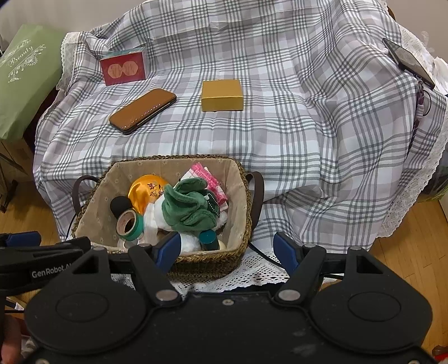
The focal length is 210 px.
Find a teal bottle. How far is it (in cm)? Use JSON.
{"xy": [209, 239], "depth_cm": 25.9}
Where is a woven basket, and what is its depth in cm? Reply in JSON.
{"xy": [213, 259], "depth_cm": 21.0}
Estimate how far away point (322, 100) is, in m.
0.370
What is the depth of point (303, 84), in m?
0.451
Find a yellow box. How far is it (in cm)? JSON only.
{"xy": [222, 94], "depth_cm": 39.2}
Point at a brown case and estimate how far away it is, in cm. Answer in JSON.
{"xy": [143, 109], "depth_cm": 39.3}
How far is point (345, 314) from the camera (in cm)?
4.3
